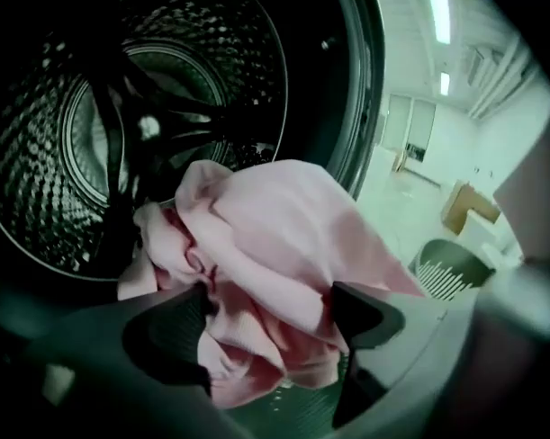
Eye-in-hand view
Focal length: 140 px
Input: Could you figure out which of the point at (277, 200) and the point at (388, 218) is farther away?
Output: the point at (388, 218)
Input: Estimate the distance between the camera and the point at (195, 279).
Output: 9 cm
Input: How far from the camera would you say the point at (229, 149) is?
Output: 45 cm
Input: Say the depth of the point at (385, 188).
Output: 188 cm
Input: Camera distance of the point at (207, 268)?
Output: 9 cm
